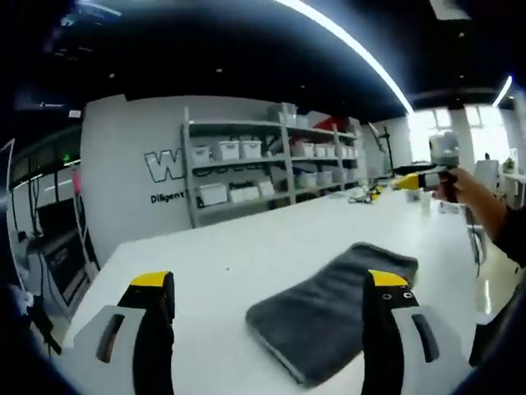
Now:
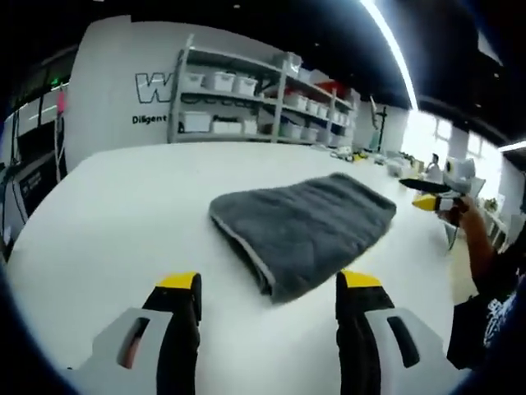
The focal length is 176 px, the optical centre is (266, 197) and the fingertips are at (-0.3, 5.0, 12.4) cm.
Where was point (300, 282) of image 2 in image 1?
[325, 375]
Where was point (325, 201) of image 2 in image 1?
[347, 284]
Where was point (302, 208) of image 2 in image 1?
[324, 306]
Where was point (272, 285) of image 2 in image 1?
[303, 381]
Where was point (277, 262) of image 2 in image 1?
[306, 364]
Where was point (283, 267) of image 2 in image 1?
[311, 368]
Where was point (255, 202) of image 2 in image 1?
[283, 308]
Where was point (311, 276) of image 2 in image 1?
[335, 365]
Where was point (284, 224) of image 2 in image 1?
[310, 326]
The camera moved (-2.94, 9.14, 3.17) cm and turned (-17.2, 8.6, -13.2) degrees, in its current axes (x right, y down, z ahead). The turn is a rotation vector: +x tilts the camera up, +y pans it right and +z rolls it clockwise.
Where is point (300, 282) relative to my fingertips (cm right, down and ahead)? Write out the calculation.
Same point in image 1: (325, 375)
Lens distortion: too large to triangulate
Depth ≈ 14.8 cm
Right of the camera ≈ 3.2 cm
Down from the camera ≈ 7.9 cm
From the fingertips = (right, down, depth) - fingertips = (3.2, 7.9, 14.8) - (-0.3, 5.0, 12.4) = (3.5, 2.9, 2.4) cm
Would closing now pinch that exact spot? no
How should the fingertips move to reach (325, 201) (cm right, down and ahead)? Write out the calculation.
Same point in image 1: (347, 284)
Lens distortion: too large to triangulate
Depth ≈ 30.2 cm
Right of the camera ≈ 10.7 cm
Down from the camera ≈ 0.7 cm
From the fingertips = (right, down, depth) - fingertips = (10.7, 0.7, 30.2) - (-0.3, 5.0, 12.4) = (11.0, -4.3, 17.8) cm
Would closing now pinch that exact spot? no
